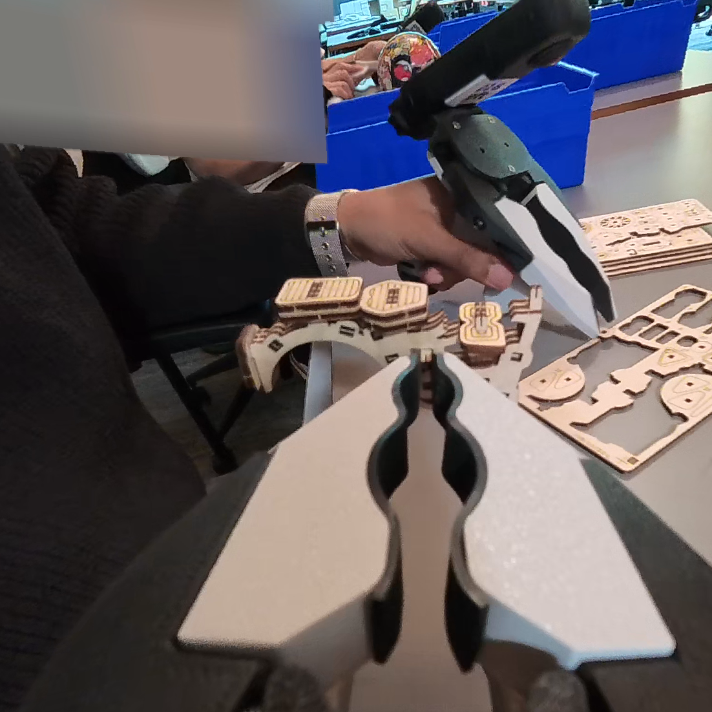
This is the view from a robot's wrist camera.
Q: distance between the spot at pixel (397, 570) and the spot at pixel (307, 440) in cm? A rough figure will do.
3 centimeters.

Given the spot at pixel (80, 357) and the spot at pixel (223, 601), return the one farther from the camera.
The spot at pixel (80, 357).

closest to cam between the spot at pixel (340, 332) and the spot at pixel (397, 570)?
The spot at pixel (397, 570).

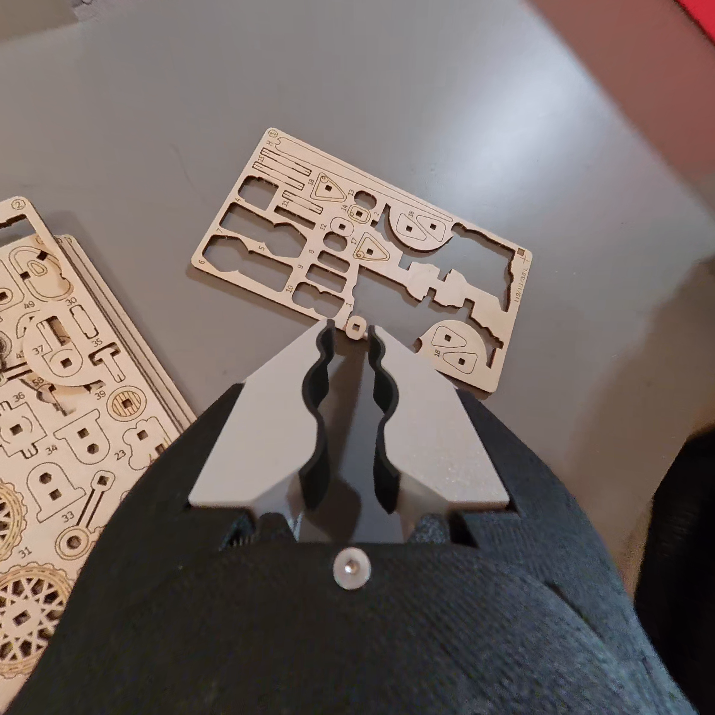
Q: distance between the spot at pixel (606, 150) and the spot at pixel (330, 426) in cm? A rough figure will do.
26 centimeters.

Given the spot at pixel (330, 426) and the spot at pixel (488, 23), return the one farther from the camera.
The spot at pixel (488, 23).

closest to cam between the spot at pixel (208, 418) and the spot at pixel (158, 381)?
The spot at pixel (208, 418).

